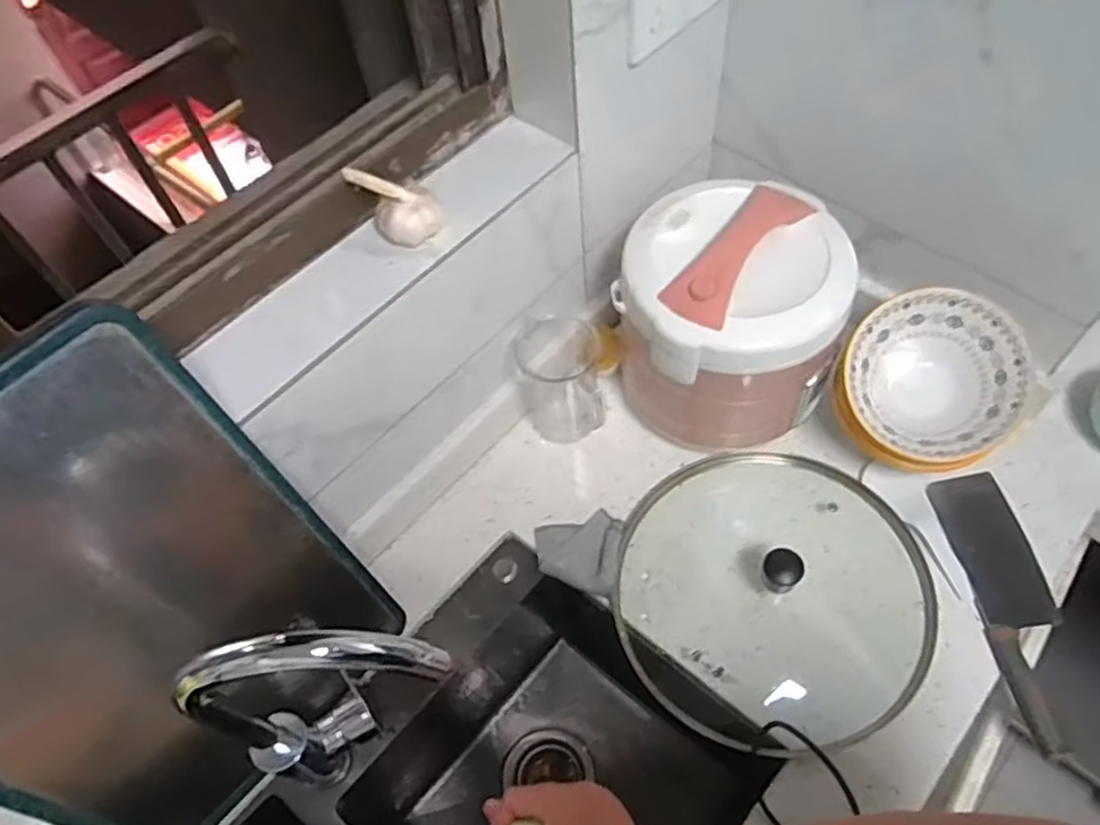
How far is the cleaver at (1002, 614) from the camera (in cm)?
76.3
